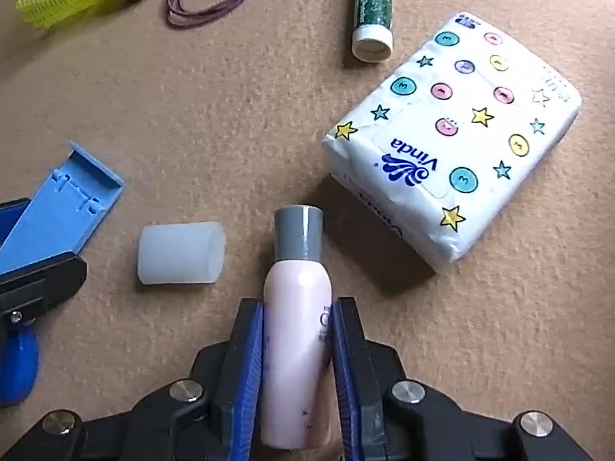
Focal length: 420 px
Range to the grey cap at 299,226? 12.7 cm
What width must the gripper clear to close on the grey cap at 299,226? 1.4 cm
